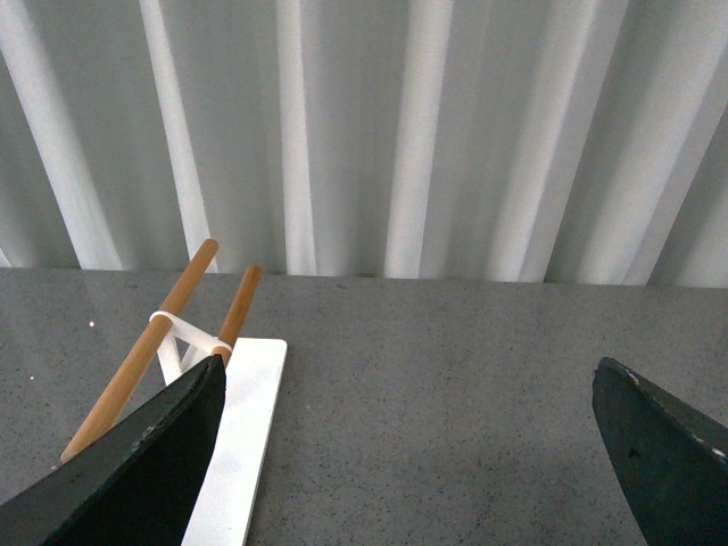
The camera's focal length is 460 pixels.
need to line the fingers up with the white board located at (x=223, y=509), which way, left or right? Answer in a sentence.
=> Relative to the end effector, the white board located at (x=223, y=509) falls on the left.
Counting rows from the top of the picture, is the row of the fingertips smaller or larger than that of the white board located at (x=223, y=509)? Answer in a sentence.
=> The row number is smaller for the fingertips.
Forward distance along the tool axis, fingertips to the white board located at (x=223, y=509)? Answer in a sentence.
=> To be level with the white board located at (x=223, y=509), the gripper must still advance 13.6 cm.
